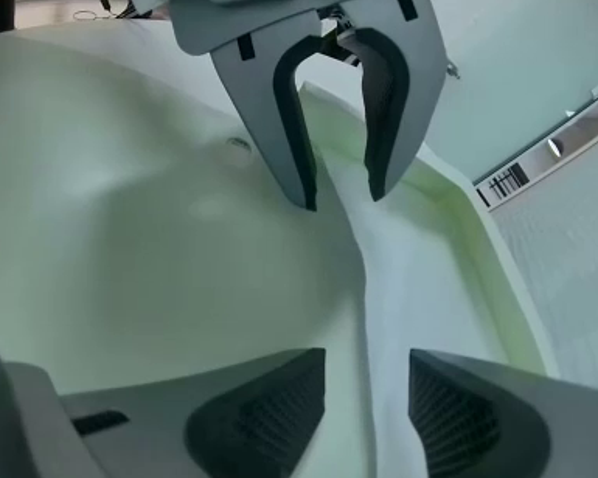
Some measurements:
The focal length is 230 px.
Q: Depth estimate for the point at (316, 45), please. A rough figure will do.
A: 0.08 meters.
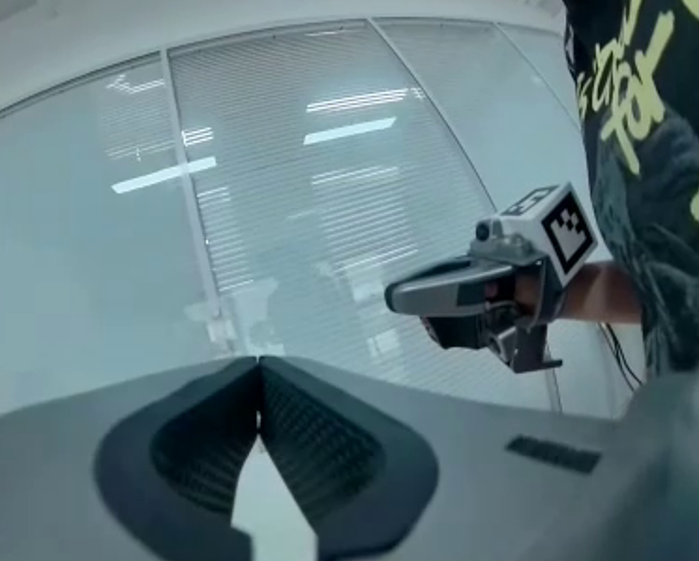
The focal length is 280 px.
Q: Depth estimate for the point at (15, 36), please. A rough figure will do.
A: 0.44 meters.
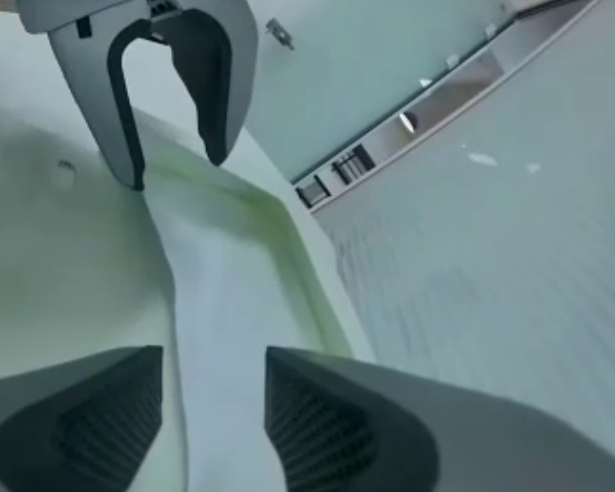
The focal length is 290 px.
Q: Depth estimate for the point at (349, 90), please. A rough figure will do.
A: 1.41 meters.
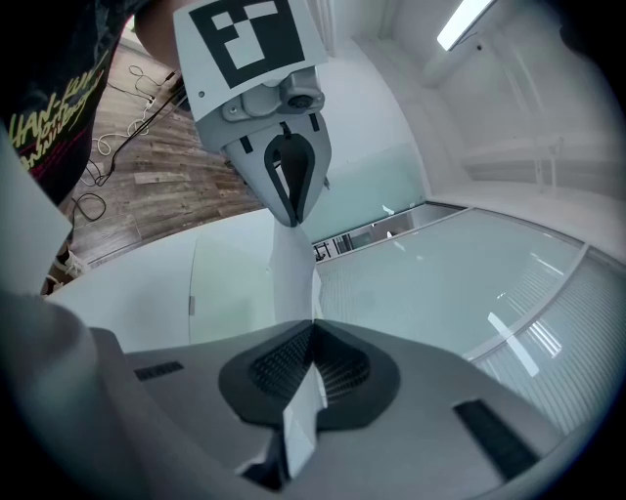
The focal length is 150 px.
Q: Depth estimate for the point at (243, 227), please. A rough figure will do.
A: 0.40 meters.
